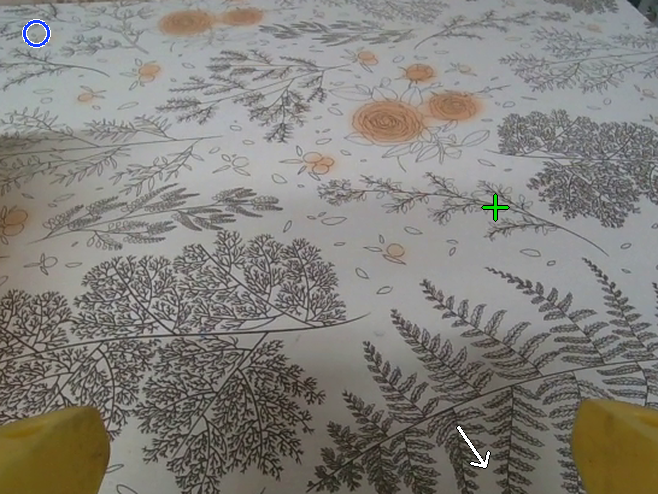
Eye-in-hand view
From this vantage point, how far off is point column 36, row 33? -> The camera is 33.1 cm from point column 36, row 33.
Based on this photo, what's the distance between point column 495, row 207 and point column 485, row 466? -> It comes to 11.8 cm.
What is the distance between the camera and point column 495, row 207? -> That's 22.1 cm.
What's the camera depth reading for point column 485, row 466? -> The camera is 14.9 cm from point column 485, row 466.
